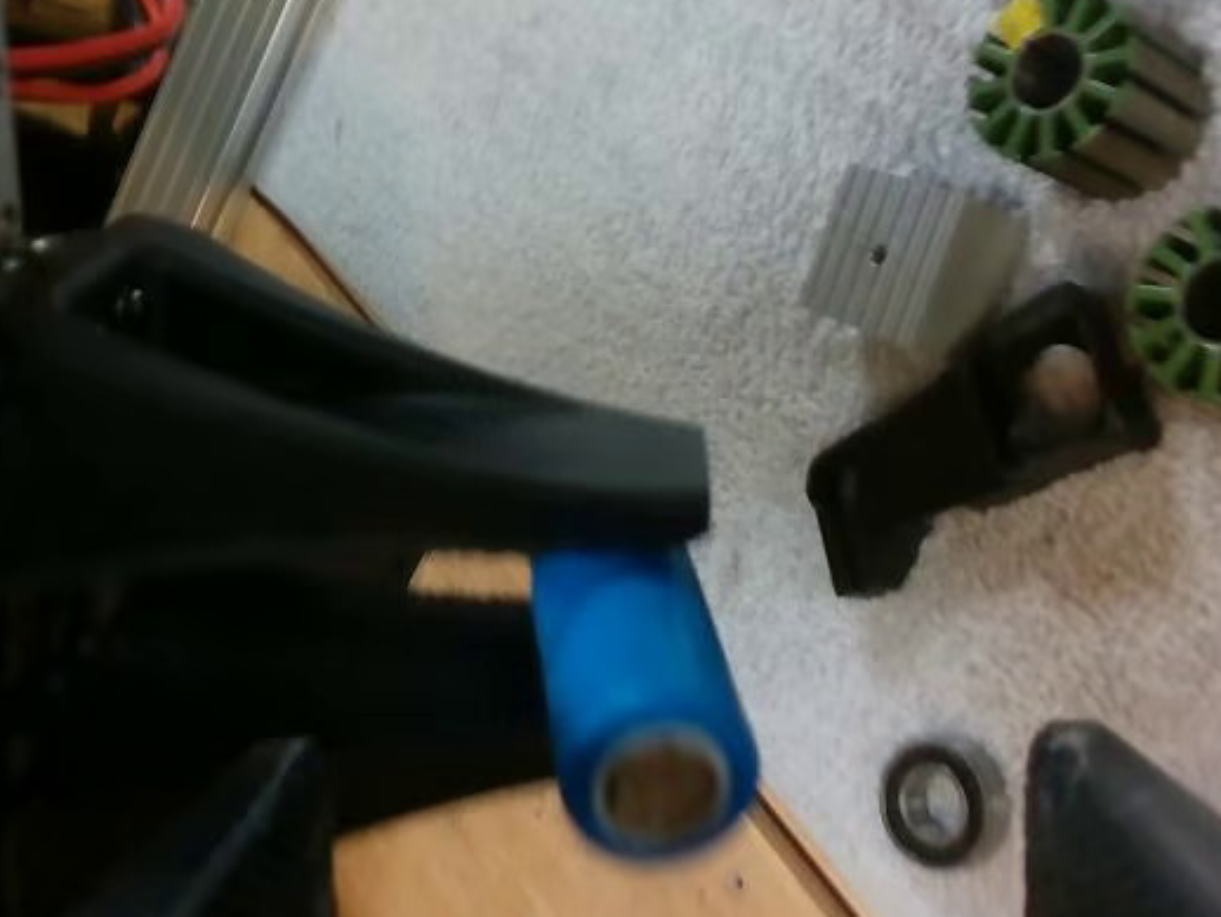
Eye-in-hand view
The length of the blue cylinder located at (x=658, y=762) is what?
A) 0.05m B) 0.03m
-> B
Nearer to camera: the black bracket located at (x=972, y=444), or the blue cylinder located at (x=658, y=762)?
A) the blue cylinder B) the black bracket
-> A
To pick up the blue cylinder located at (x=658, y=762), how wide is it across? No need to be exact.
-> 0.02m
